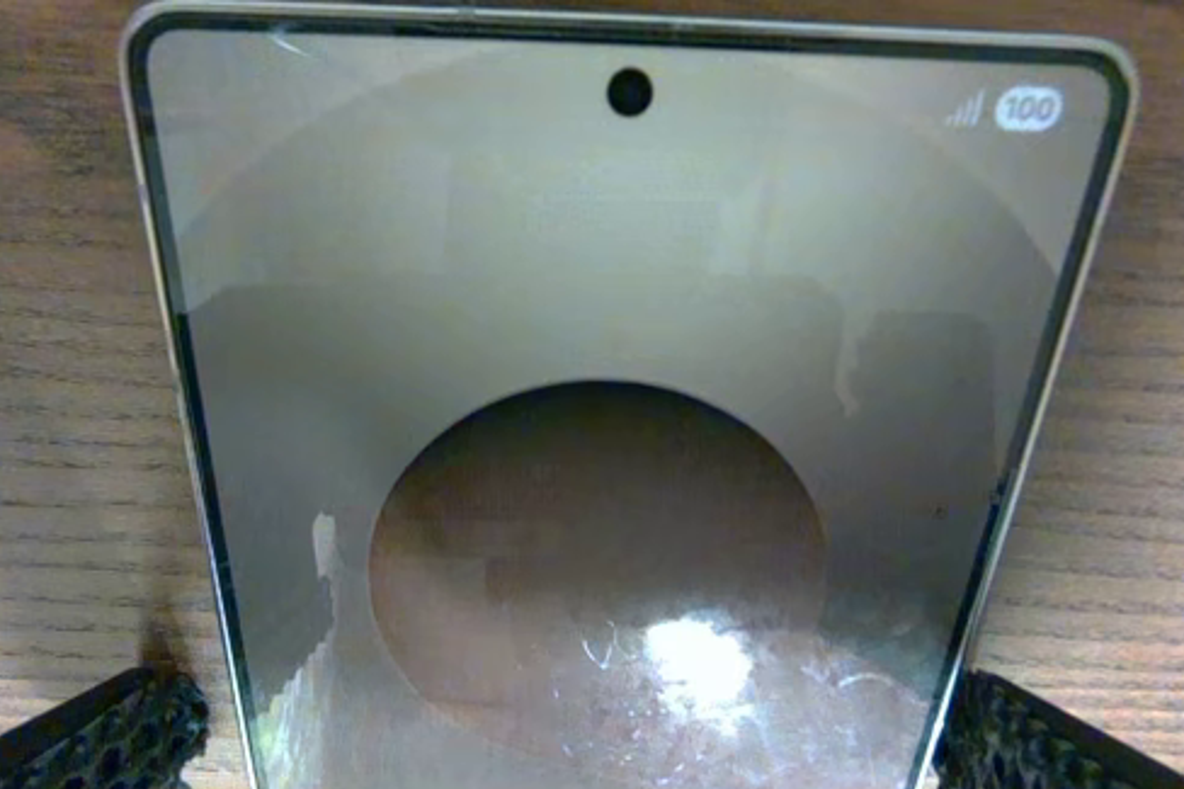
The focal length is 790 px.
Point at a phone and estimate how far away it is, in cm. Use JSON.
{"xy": [622, 275], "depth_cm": 6.9}
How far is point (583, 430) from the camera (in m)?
0.075
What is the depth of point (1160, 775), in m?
0.068
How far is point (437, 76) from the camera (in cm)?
6.3
